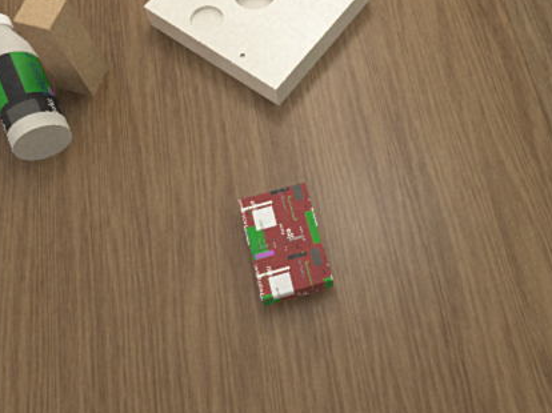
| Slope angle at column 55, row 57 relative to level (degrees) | 90 |
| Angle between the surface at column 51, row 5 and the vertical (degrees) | 89 |
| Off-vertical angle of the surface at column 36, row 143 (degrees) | 0 |
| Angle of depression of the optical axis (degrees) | 68 |
